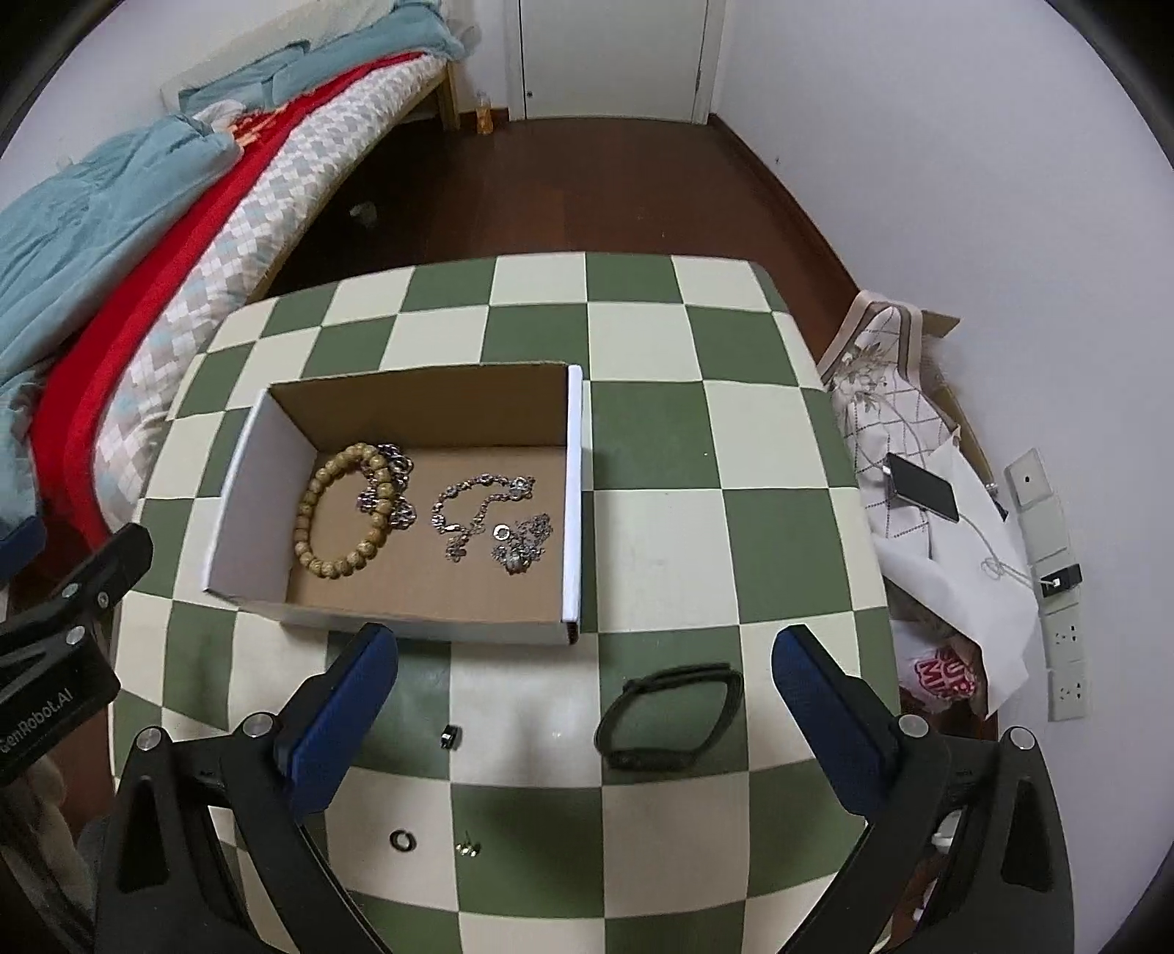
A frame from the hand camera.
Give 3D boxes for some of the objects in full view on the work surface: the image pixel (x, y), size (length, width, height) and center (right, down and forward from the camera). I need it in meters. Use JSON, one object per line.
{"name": "black bracelet", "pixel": [633, 759], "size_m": [0.073, 0.053, 0.020], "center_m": [0.043, 0.116, 0.192]}

